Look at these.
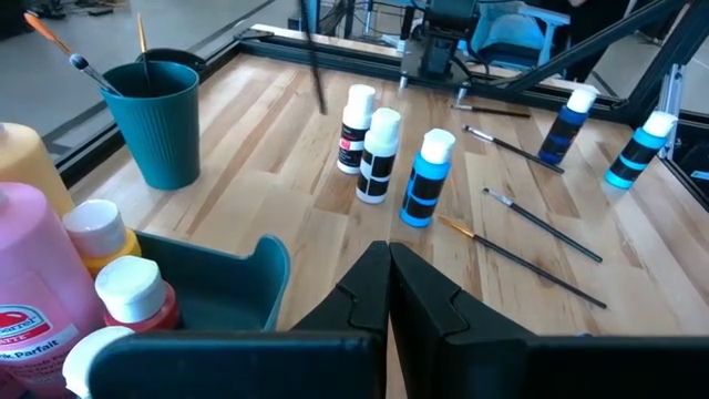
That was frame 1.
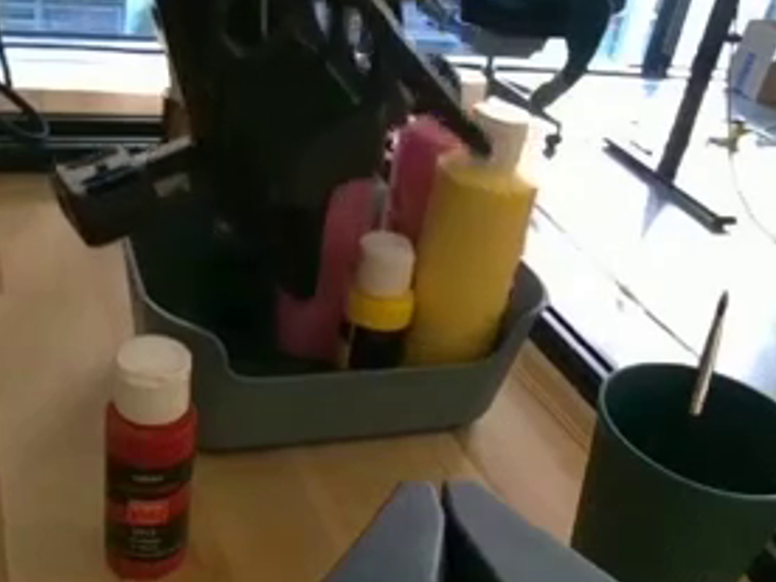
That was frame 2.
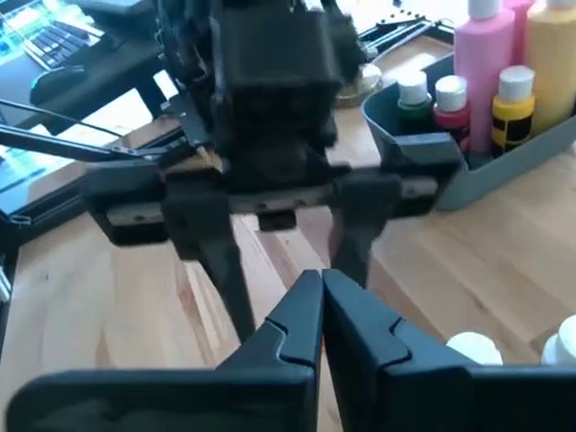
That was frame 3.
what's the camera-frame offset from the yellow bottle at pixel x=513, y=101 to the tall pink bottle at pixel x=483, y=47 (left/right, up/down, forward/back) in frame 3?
2.9 centimeters to the left; 4.6 centimeters up; 0.4 centimeters back
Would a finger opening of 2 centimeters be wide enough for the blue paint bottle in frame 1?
No
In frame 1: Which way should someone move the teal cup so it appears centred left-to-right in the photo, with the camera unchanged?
Right
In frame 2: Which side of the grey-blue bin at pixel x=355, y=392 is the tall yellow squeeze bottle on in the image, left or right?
Right
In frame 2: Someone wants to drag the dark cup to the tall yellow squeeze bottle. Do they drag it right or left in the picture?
Left
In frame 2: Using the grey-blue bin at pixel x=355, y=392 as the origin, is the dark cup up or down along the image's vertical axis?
Down
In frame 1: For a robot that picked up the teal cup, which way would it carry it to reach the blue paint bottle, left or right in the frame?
Right
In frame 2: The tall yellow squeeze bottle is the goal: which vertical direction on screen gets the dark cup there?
Up
